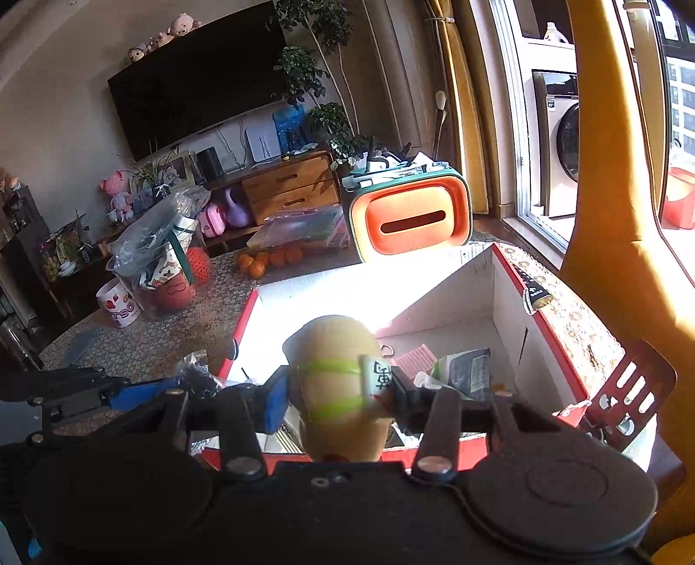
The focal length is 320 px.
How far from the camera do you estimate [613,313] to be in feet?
1.387

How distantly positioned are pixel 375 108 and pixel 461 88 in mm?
552

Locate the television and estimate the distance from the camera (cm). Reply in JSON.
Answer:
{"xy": [191, 83], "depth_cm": 148.6}

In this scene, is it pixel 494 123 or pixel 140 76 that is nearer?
pixel 494 123

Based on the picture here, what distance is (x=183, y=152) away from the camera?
1.816 m

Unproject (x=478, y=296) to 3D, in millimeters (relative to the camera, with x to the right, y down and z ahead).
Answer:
(160, 0, 353)

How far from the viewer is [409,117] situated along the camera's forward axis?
4.853 ft

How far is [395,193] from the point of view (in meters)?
0.438

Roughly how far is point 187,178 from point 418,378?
83.81 inches

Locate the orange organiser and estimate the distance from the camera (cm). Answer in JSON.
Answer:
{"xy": [411, 222], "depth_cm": 46.3}

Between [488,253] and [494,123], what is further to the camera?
[494,123]

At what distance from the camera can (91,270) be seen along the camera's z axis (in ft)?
6.064

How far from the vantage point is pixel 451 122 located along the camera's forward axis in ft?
4.371

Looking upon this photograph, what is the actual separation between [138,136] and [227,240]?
0.987m

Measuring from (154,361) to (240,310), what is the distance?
17.9 centimetres

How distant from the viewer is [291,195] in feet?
5.686

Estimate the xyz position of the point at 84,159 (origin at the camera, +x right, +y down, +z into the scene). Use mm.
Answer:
(-1900, -1018, 1672)

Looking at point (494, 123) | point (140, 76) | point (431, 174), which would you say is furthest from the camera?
point (140, 76)

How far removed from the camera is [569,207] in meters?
1.441
